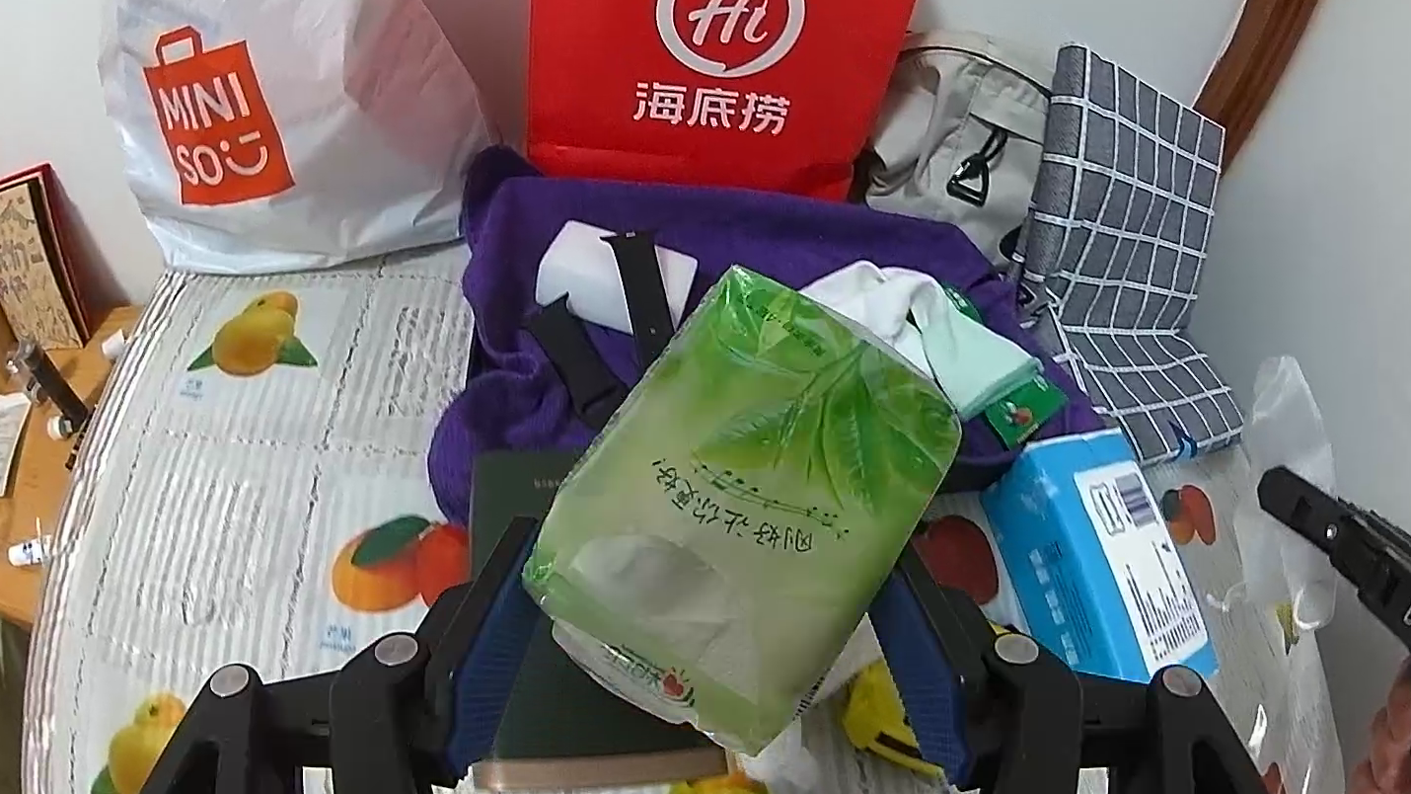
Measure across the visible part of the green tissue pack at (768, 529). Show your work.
Actual span: about 5.5 cm
Edges: (606, 428), (873, 595)
Span in the image = sqrt((873 - 606)^2 + (595 - 428)^2) = 315 px
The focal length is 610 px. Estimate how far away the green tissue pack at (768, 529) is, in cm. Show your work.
Depth = focal length * actual span / span in the image = 610 * 5.5 / 315 = 10.7 cm
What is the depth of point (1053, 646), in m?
0.248
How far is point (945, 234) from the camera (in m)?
0.417
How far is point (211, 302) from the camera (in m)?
0.288
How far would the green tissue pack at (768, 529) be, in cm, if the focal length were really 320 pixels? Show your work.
Depth = focal length * actual span / span in the image = 320 * 5.5 / 315 = 5.6 cm
